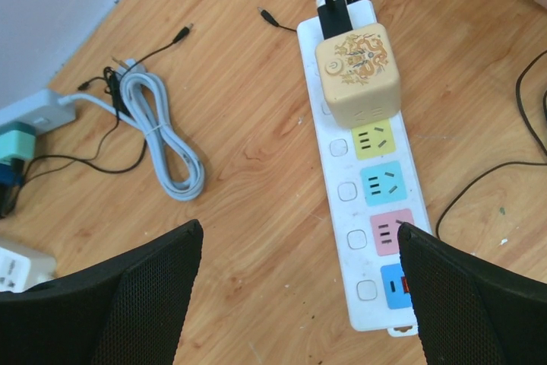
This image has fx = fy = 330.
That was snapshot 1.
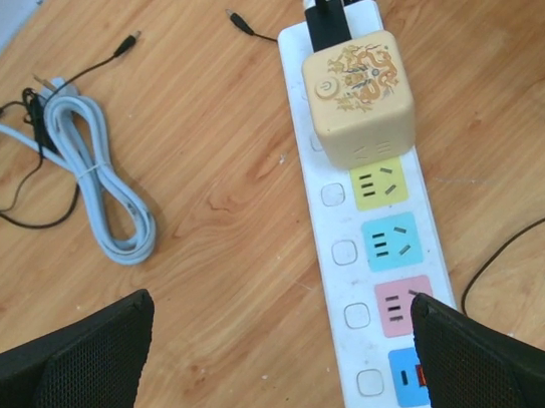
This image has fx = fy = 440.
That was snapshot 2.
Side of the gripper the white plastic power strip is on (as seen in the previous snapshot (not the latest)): right
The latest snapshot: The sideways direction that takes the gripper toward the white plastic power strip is right.
